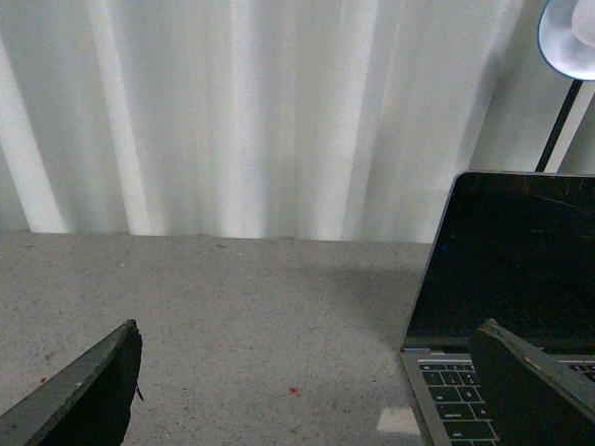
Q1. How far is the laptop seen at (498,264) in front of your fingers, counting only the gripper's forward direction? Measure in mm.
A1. 231

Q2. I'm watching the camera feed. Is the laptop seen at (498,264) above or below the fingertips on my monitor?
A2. above

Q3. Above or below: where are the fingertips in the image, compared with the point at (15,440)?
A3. above

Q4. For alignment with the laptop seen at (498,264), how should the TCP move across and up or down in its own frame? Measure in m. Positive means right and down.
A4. (0.198, 0.124)

